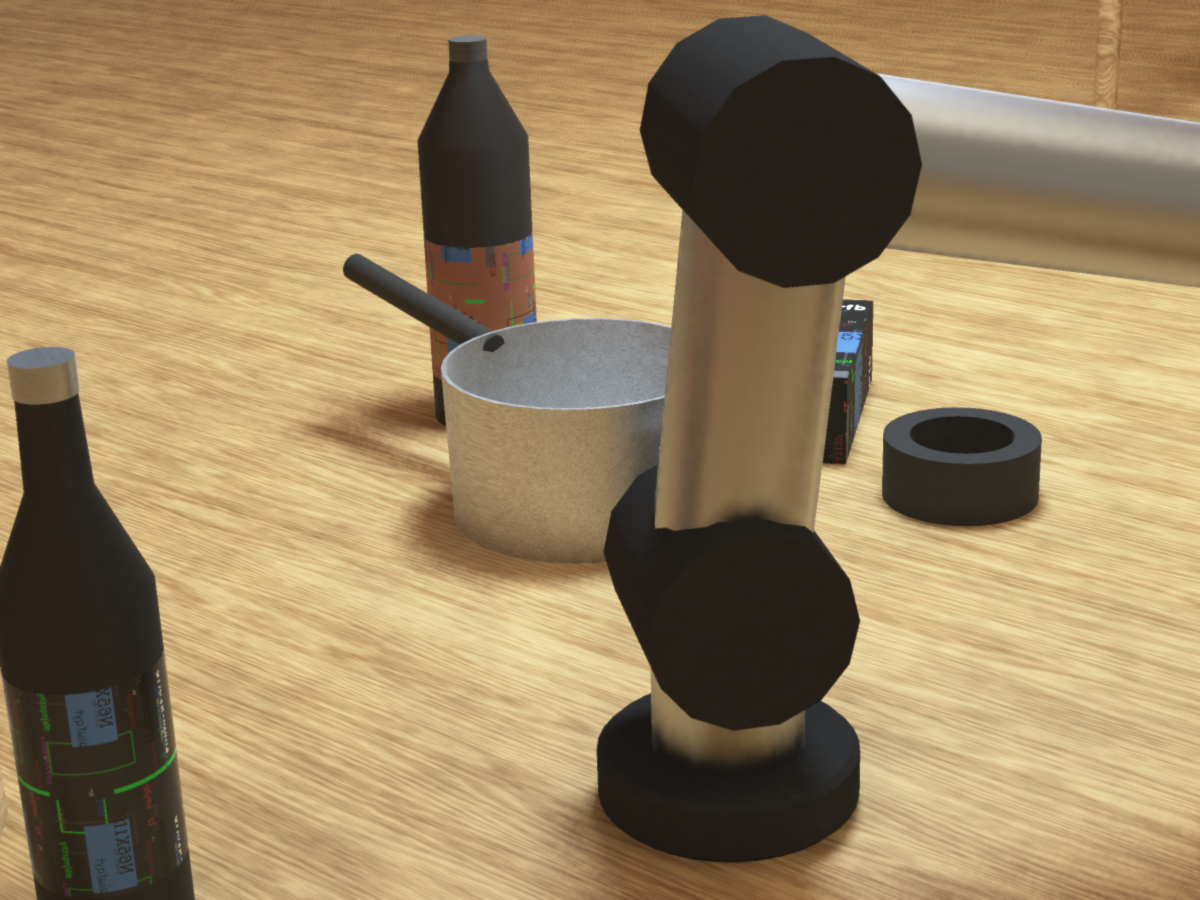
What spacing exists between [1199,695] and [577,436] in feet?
1.427

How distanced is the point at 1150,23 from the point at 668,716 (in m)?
2.502

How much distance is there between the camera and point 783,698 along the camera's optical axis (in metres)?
1.033

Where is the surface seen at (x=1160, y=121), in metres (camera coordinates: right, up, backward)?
(0.283, 0.166, -1.022)

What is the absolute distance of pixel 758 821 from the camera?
1042 millimetres

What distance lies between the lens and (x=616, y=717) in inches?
44.49

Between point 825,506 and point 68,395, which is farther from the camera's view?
point 825,506

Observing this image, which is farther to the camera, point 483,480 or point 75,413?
point 483,480

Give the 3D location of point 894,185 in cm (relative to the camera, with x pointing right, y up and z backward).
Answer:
(13.7, 12.3, -94.5)

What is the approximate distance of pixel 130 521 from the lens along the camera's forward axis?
1.500 m

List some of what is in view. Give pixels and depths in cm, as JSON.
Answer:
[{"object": "pot", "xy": [540, 454], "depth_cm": 137.8}, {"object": "bottle", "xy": [84, 667], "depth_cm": 92.8}]

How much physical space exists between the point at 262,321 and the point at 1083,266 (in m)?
1.080

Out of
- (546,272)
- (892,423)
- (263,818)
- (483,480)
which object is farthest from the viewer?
(546,272)

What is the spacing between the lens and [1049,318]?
1.877 metres

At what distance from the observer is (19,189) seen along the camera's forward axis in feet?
8.098

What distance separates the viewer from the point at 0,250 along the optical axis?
2212 mm

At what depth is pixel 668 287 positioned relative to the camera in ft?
6.579

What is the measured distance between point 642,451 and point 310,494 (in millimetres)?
295
